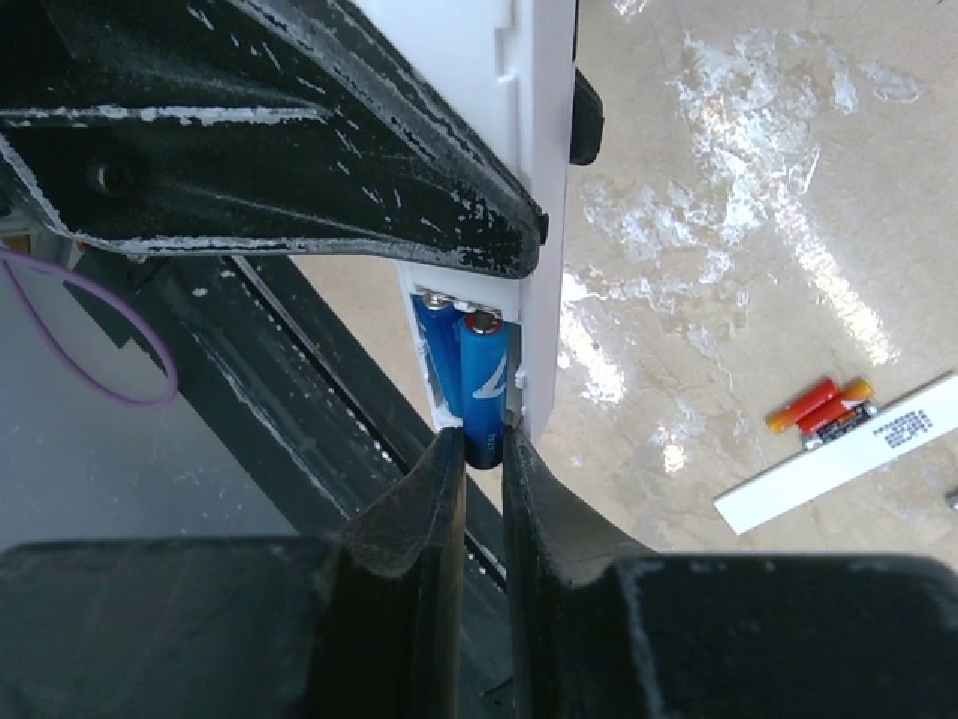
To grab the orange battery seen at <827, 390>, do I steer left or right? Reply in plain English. Easy: right.
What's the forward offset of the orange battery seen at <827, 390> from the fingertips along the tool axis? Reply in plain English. Roughly 120 millimeters.
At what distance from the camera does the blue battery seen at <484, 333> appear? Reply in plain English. The camera is 120 millimeters from the blue battery seen at <484, 333>.
